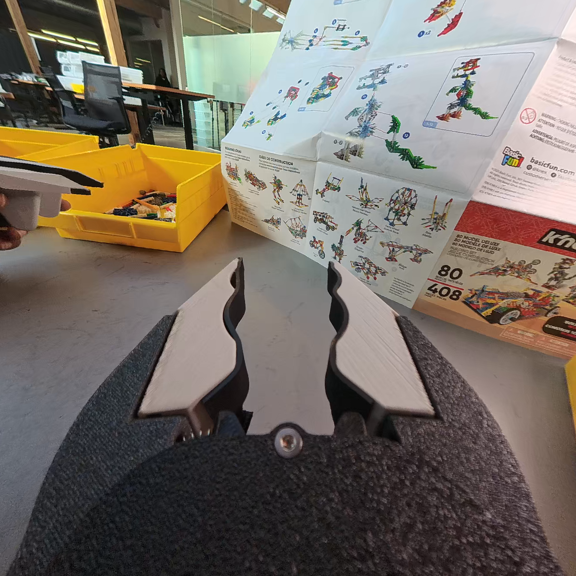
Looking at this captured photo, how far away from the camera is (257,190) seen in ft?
1.322

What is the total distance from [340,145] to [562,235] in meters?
0.239

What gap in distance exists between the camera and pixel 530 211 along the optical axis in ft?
0.718

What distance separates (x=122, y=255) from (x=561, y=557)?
19.49 inches

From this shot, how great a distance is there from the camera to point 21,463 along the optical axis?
0.150 meters

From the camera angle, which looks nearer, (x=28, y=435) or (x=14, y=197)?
(x=28, y=435)

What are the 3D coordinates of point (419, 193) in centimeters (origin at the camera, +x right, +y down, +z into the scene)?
(14.2, -10.3, 26.2)

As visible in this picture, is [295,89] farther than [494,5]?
Yes

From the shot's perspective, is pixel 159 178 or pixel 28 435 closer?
pixel 28 435

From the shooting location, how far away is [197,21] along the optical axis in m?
4.334

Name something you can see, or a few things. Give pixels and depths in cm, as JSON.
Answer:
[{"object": "table", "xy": [93, 311], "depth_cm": 25.7}, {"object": "construction-set box", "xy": [498, 280], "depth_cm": 26.2}, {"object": "bin", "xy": [187, 218], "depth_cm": 35.8}, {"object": "unfolded instruction sheet", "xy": [358, 156], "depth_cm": 29.0}]

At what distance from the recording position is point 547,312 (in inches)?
10.22

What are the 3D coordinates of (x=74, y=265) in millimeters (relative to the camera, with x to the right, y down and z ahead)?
(-282, -30, 320)

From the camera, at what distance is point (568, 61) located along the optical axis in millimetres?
213

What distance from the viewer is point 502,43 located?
0.232 metres

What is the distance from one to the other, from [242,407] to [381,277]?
24.0cm

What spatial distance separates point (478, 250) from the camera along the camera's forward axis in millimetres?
257

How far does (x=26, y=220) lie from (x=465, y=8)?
503 millimetres
